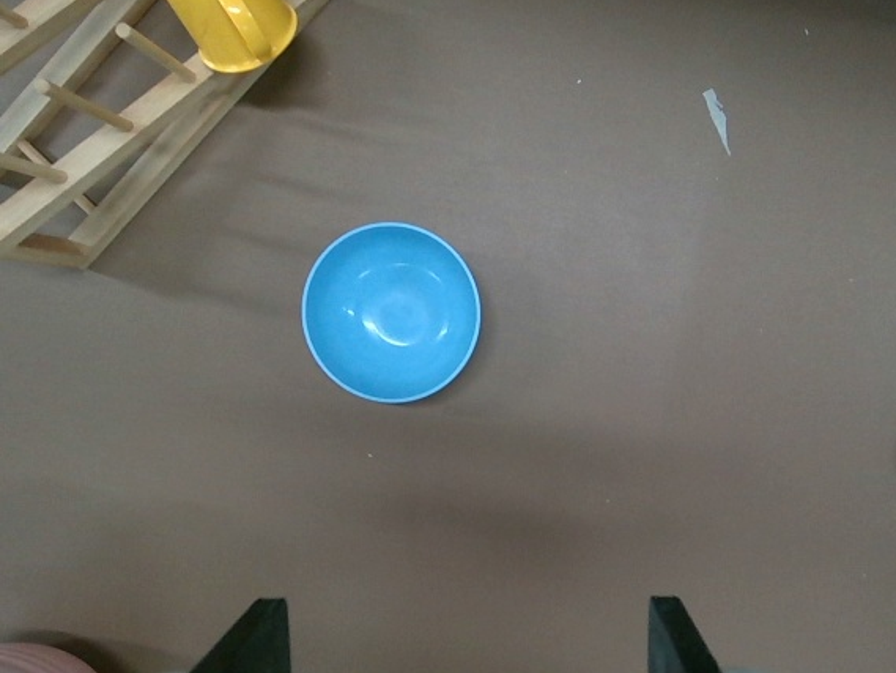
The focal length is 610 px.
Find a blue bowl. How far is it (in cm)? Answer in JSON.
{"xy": [391, 312], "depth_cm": 49.9}
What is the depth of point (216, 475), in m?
0.528
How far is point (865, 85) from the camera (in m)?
0.488
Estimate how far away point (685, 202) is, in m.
0.499
